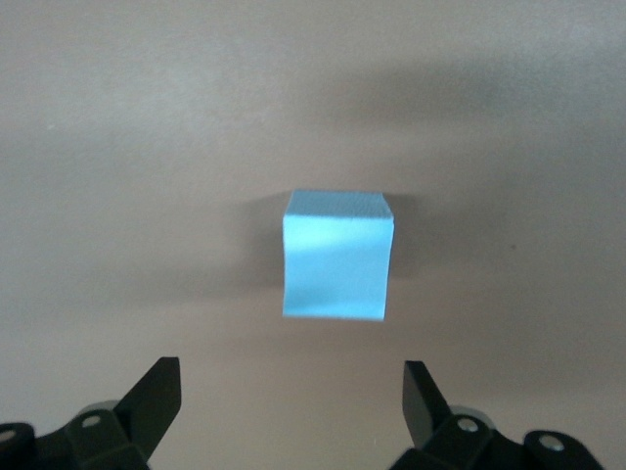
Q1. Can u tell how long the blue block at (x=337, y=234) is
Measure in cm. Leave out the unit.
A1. 7.7

